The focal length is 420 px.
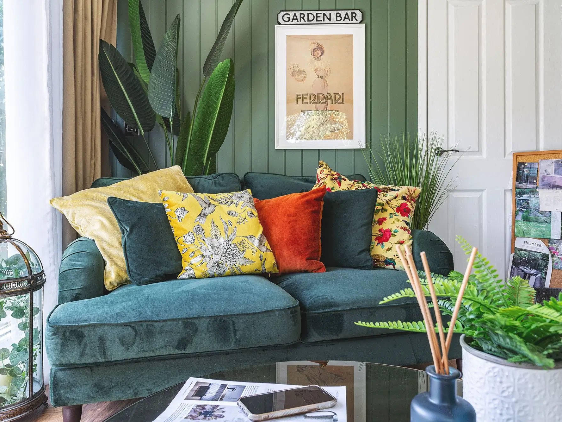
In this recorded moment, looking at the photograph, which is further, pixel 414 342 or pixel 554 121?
pixel 554 121

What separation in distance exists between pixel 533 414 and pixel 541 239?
2.56 metres

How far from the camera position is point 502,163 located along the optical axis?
9.54 feet

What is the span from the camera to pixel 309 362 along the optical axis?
1.11 metres

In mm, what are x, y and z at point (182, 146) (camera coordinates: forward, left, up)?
(2670, 616, 405)

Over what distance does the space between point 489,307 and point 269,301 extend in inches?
38.9

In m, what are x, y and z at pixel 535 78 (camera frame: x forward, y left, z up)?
(2.89, -1.78, 0.93)

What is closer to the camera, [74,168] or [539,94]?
[74,168]

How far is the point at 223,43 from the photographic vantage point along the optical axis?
2.59 m

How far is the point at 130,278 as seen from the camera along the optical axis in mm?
1753

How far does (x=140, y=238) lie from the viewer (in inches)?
68.0

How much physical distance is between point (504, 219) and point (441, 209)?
0.45 metres

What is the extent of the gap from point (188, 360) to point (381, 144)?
2070 millimetres

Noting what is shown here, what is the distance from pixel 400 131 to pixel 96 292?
87.4 inches

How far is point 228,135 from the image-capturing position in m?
2.95

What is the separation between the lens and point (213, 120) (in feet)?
8.25

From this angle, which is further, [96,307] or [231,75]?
[231,75]

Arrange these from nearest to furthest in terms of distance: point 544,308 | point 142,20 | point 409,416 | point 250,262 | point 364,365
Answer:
point 544,308 → point 409,416 → point 364,365 → point 250,262 → point 142,20

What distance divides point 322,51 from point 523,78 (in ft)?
4.64

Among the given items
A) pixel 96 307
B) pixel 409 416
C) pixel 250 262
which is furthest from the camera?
pixel 250 262

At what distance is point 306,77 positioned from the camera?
2.94 m

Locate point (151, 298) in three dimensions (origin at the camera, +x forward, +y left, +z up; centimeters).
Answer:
(149, 45, -31)

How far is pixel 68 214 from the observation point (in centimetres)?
182
